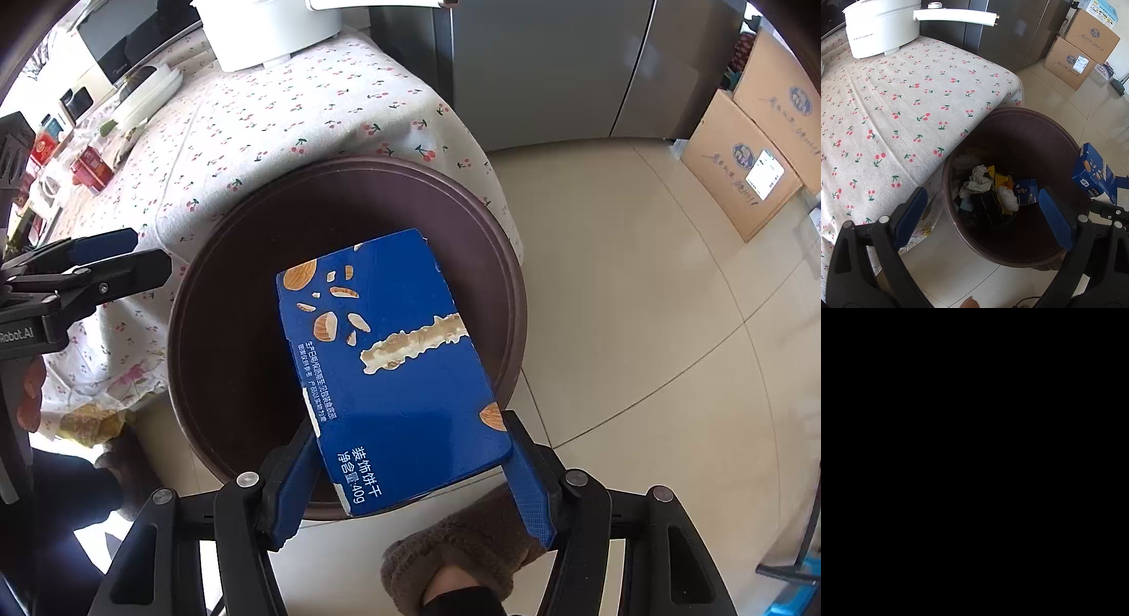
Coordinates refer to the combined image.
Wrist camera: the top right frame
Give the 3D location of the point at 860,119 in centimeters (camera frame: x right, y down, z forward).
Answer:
(-17.0, -4.9, 16.0)

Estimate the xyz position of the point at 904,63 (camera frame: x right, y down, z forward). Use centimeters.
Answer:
(-14.7, -18.3, 23.2)

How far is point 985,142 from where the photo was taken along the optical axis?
1.018ft

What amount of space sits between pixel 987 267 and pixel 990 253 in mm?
324

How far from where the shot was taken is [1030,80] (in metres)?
0.737

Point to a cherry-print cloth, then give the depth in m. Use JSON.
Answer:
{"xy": [894, 106], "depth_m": 0.176}

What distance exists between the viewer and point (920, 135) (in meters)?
0.159

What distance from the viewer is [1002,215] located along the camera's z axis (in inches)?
14.60

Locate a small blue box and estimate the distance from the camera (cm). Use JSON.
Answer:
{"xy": [1027, 192], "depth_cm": 37.1}

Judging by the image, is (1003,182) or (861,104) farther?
(1003,182)

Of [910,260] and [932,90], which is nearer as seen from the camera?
[932,90]

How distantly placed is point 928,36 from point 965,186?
0.625 meters

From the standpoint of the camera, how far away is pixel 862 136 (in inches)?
5.84

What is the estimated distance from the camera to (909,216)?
0.079 meters

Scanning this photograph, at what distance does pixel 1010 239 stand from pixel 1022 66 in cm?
84.3

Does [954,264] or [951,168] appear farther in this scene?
[954,264]

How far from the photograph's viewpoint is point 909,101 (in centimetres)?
18.4

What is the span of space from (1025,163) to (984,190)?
0.129m

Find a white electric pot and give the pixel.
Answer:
[880, 28]

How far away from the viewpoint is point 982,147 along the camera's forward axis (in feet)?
1.081

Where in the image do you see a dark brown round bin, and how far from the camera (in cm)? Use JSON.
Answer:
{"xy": [1067, 139], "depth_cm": 23.9}
